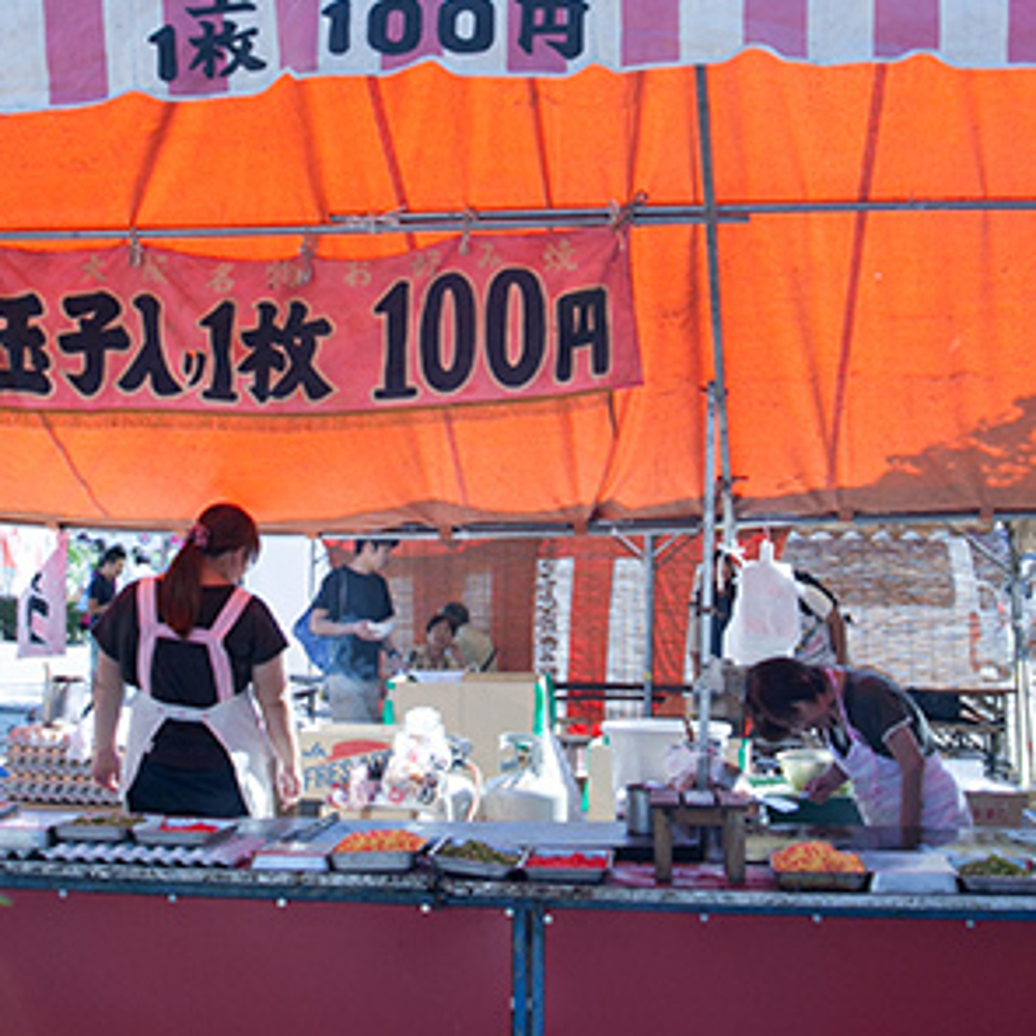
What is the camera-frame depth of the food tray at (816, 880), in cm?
437.1
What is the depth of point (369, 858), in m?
4.539
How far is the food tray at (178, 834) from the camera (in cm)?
488.1
